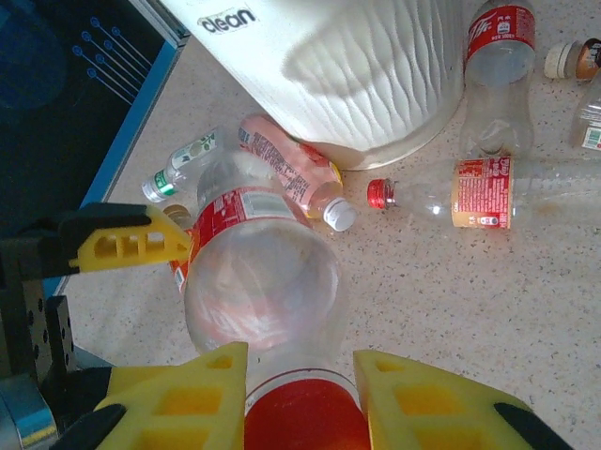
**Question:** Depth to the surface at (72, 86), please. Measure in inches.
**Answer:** 27.6

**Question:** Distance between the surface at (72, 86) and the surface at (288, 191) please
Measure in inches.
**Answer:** 22.6

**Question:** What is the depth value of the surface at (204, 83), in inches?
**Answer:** 26.8

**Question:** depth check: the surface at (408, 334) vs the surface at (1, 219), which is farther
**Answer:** surface at (1, 219)

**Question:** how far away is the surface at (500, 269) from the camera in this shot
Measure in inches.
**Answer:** 12.7

